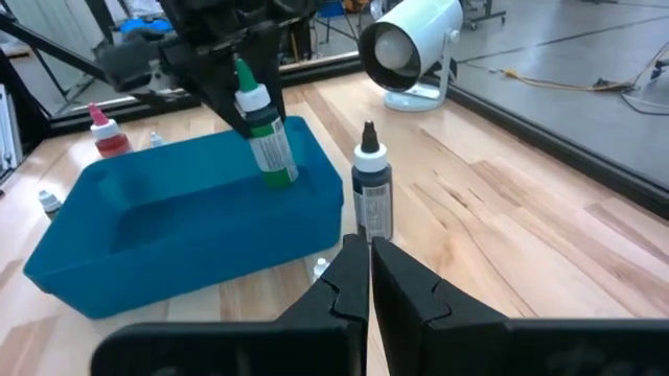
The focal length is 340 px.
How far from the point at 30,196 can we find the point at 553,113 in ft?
9.06

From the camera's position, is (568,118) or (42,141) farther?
(568,118)

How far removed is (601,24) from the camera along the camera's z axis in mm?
3810

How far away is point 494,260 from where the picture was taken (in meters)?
0.29

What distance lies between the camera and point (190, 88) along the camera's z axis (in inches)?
11.14

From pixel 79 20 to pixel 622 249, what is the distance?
5095 mm

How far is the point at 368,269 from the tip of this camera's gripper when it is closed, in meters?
0.03

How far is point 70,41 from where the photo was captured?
12.148 feet

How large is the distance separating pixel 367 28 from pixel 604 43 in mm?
4062

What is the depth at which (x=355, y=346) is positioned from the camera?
0.123 ft

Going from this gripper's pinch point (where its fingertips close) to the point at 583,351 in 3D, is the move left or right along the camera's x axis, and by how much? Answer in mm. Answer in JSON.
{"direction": "right", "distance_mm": 16}

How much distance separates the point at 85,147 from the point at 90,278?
45.0 centimetres

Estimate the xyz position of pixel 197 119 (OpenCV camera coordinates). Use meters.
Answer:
(-0.266, -0.135, 0.651)

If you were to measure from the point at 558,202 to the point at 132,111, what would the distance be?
73.7cm

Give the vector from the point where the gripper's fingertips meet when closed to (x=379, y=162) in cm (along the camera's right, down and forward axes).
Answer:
(2.6, -4.1, 16.7)

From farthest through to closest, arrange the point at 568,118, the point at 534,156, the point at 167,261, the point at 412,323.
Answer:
1. the point at 568,118
2. the point at 534,156
3. the point at 167,261
4. the point at 412,323

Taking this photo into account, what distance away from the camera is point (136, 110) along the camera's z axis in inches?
26.72

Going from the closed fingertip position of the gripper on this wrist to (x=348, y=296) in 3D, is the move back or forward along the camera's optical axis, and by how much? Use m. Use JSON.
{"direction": "back", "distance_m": 0.043}

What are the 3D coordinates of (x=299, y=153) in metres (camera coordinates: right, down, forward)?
(-0.046, -0.048, 0.442)

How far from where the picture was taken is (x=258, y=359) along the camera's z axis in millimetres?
36

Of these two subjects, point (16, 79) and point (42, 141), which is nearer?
point (16, 79)

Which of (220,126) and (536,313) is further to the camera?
(220,126)

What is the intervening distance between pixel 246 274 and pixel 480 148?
1.082 feet

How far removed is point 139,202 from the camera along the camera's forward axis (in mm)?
420

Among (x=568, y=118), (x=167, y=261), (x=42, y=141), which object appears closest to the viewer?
(x=167, y=261)

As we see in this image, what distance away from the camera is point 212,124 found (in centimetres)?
61.7

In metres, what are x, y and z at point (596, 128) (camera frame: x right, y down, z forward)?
(1.646, -0.382, 2.116)
